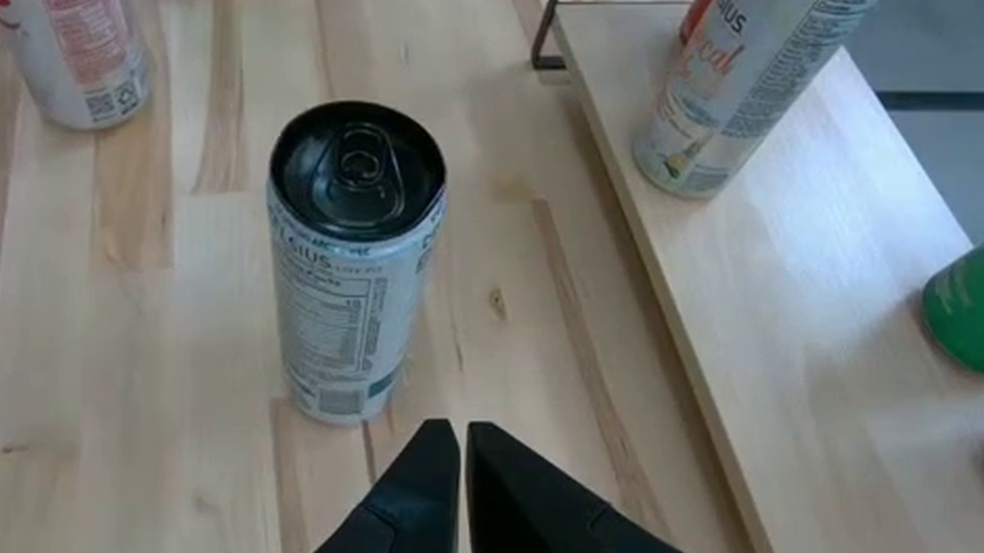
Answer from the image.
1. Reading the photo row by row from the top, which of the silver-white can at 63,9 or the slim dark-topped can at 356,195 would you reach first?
the silver-white can
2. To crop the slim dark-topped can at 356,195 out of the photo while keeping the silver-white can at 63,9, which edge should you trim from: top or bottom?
bottom
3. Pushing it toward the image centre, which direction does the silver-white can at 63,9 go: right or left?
right
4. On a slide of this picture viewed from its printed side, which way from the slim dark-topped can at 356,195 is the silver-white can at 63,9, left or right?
left
